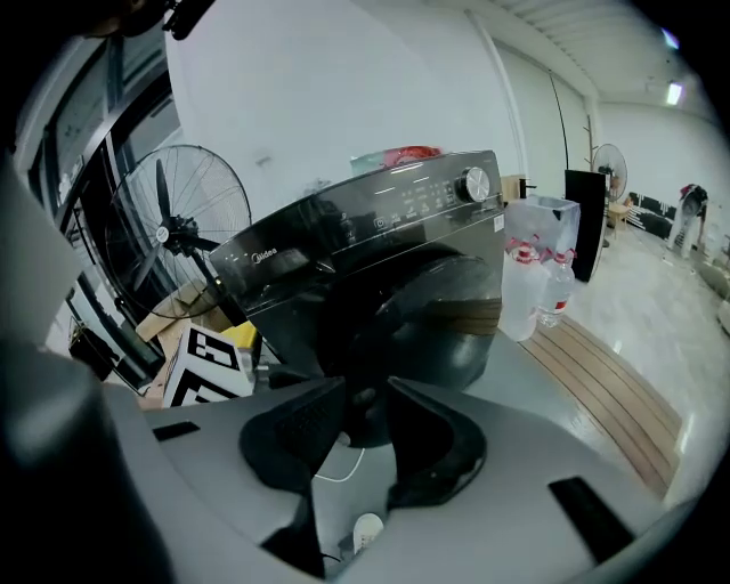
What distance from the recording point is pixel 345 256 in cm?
26.6

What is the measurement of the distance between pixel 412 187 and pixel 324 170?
2.535 feet

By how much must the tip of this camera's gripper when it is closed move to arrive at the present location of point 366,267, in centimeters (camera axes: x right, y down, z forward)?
(0.9, -9.8, 17.5)

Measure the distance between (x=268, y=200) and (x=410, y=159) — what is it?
30.12 inches

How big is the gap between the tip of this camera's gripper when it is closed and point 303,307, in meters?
0.218

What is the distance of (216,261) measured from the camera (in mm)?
230

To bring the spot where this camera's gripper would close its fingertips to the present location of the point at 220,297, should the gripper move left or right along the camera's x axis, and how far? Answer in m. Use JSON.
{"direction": "left", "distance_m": 0.708}

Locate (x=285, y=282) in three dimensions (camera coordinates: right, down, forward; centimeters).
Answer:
(-13.2, -2.0, 26.9)

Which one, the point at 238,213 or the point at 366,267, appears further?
the point at 238,213

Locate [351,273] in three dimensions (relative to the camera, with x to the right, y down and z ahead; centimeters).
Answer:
(-2.3, -3.5, 28.1)

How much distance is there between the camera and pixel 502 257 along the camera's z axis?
0.357 metres

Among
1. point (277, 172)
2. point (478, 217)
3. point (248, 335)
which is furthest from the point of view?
point (277, 172)

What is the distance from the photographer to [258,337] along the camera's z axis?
0.605 meters

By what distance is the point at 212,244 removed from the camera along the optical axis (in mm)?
570

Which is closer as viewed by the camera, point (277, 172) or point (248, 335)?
point (248, 335)

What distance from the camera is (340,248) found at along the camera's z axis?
259 mm

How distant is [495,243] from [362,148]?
0.849 meters

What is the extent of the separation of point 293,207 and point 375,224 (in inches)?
4.88

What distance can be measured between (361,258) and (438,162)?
0.206 metres

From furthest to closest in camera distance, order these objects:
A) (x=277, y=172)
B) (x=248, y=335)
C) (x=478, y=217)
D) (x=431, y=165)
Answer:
(x=277, y=172), (x=248, y=335), (x=478, y=217), (x=431, y=165)

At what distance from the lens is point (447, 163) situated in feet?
0.757

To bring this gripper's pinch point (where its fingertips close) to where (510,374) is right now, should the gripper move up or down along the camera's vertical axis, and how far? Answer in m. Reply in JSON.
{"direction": "down", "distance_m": 0.322}

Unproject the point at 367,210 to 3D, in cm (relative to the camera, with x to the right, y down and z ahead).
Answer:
(0.3, -12.5, 24.1)

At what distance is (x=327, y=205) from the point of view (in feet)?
0.749

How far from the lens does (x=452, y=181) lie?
0.245 meters

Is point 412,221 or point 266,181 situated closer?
point 412,221

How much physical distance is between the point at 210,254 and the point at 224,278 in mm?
47
